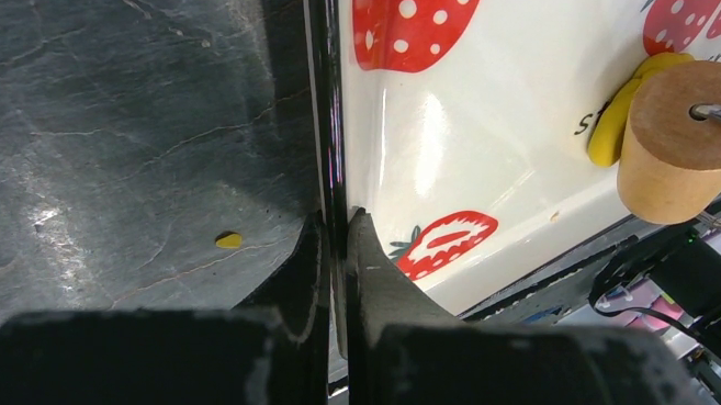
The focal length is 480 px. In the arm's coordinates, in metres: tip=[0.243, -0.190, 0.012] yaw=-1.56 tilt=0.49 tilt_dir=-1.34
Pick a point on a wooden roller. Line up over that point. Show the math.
Wooden roller: pixel (686, 155)
Going straight down, the gripper lands at: (330, 206)
Gap right in the picture: about 0.124 m
Gap up in the picture: about 0.002 m
Picture right, in the arm's axes = (cos(yaw), sin(yaw)) = (cos(-1.56), sin(-1.56)) = (0.011, -1.000)
Picture up, in the arm's axes = (-sin(yaw), cos(yaw)) = (1.000, 0.011)
Move = gap right * picture right + gap up * picture up = 0.124 * (0.011, -1.000) + 0.002 * (1.000, 0.011) = (0.003, -0.124) m
Target = tip + move = (0.243, -0.190) + (0.003, -0.124) = (0.246, -0.314) m
Distance to move = sqrt(0.003^2 + (-0.124)^2) = 0.124 m
Lined up already (within 0.02 m)? 0.124 >= 0.02, so no
